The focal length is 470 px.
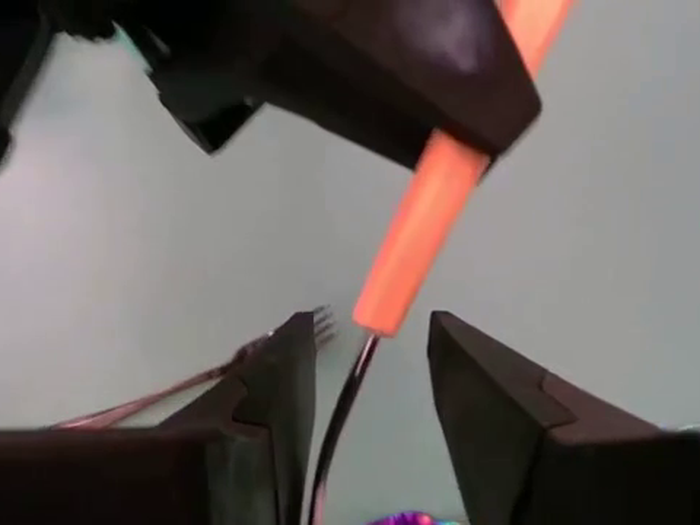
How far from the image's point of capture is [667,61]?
11.66 inches

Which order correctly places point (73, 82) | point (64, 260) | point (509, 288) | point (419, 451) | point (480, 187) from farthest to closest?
point (73, 82) > point (64, 260) > point (480, 187) > point (509, 288) > point (419, 451)

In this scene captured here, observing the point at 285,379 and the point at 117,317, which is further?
the point at 117,317

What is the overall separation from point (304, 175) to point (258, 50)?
233 millimetres

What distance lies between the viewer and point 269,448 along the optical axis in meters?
0.056

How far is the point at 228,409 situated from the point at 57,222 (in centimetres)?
37.0

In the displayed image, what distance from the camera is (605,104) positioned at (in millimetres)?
293

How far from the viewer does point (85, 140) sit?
39.6 cm

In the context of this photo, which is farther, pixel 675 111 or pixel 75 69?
pixel 75 69

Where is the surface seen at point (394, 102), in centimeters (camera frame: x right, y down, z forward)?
(0.7, -2.6, 7.7)

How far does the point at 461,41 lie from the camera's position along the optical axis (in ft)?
0.237

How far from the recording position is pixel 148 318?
30.0 centimetres

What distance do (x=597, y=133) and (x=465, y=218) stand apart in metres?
0.093

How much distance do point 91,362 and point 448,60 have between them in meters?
0.303

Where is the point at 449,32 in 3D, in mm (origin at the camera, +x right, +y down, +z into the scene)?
(15, -34, 72)

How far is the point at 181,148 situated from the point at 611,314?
310 mm

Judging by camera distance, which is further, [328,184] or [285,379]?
[328,184]

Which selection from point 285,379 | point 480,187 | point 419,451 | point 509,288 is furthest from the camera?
point 480,187

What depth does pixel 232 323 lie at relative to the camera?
28.5 cm

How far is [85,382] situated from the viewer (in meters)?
0.289

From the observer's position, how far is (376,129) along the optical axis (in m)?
0.091

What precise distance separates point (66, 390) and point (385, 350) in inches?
8.08

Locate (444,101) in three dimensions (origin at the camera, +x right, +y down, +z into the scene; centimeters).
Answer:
(1.4, -2.5, 7.4)
